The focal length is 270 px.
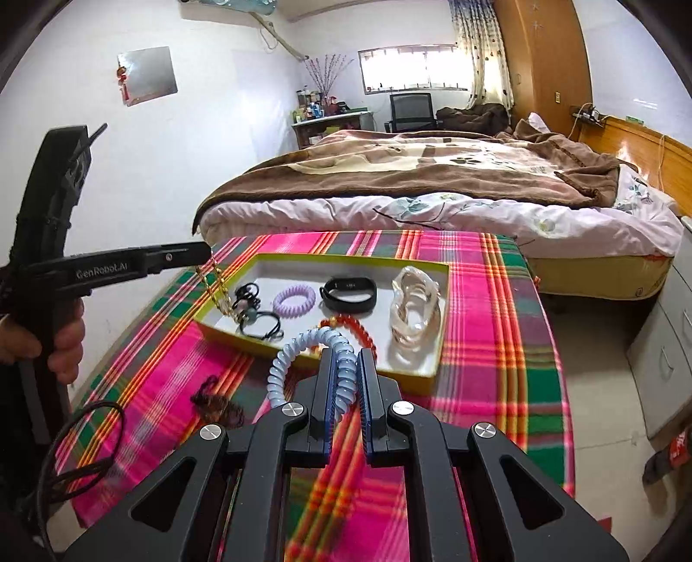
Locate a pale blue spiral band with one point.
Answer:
[299, 346]

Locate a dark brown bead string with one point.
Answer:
(216, 404)

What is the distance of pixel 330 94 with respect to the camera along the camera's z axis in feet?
7.668

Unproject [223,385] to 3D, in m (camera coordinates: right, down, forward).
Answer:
(-0.126, 0.100, 0.246)

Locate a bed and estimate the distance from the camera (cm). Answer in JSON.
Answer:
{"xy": [432, 185], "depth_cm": 71.3}

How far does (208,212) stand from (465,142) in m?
1.513

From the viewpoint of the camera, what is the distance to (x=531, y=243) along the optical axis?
1.777ft

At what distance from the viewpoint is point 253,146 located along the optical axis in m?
1.863

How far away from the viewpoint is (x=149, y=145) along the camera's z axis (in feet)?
3.394

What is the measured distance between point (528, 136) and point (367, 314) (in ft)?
6.189

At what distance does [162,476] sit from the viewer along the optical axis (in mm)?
41

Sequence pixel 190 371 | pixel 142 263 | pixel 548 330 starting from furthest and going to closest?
pixel 190 371
pixel 548 330
pixel 142 263

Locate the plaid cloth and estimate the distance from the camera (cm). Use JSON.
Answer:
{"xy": [497, 346], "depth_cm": 22.7}

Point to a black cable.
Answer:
[78, 445]

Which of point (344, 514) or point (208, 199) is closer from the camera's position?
point (344, 514)

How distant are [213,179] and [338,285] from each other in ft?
5.571

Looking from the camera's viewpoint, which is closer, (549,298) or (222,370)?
(222,370)

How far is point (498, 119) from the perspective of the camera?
1.731m

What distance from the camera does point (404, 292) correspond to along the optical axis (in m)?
0.263

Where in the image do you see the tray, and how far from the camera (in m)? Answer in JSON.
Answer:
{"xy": [346, 259], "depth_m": 0.338}

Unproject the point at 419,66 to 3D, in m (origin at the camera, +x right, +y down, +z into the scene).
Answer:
(0.769, -2.282, 1.918)

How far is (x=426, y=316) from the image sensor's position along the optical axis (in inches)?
9.16

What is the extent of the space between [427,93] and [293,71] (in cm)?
144.3
